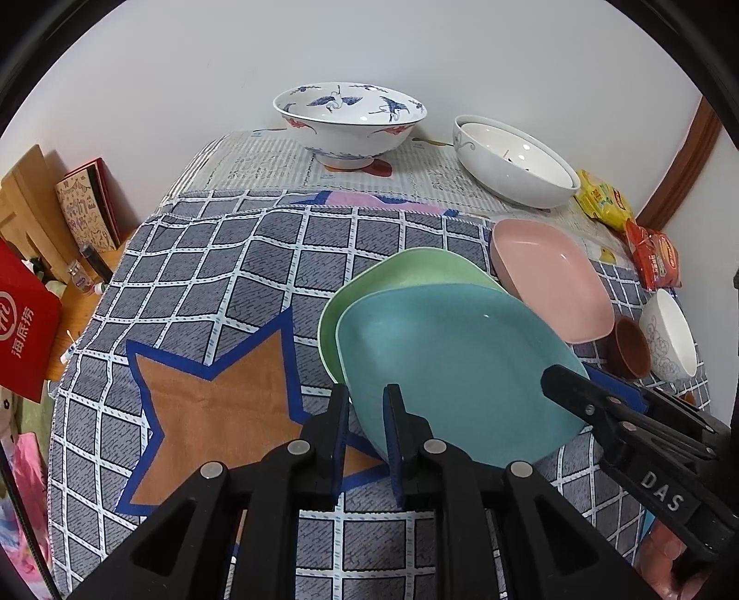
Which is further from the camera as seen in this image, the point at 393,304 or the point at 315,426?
the point at 393,304

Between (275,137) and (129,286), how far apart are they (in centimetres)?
29.5

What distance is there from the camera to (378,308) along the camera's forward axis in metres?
0.167

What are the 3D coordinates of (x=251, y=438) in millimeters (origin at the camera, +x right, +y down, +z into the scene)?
(-66, 68, 145)

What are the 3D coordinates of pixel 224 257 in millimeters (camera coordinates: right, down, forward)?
(-114, -51, 206)

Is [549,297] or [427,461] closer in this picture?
[427,461]

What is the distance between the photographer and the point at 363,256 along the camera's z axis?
224 mm

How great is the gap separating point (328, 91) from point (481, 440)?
1.419 ft

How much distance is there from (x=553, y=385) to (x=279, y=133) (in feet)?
1.481

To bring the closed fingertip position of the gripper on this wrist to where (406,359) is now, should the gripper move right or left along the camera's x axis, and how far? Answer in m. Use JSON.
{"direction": "right", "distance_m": 0.023}

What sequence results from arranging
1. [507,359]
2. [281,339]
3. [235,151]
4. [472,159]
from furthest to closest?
1. [235,151]
2. [472,159]
3. [281,339]
4. [507,359]

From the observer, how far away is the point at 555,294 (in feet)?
0.779

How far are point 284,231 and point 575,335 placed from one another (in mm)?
280

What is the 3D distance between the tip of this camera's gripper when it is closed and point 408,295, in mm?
69

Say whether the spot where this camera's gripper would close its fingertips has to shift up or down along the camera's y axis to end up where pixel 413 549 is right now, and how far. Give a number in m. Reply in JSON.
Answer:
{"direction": "down", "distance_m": 0.102}

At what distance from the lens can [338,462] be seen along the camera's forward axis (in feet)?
0.249

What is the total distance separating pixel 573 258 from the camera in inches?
10.01

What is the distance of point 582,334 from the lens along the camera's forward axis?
21.3 cm

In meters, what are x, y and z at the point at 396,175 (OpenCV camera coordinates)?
(0.039, -0.177, 0.313)

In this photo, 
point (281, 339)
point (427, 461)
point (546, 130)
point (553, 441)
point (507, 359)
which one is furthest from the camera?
point (546, 130)

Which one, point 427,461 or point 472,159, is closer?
point 427,461

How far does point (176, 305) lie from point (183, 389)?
7.0cm

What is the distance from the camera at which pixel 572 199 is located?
0.380 m

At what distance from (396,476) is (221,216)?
26.6 centimetres

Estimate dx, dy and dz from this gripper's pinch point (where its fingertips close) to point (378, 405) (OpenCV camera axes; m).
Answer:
(0.007, 0.008, 0.011)

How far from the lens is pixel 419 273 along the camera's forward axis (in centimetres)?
21.0

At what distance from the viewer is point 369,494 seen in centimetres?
14.6
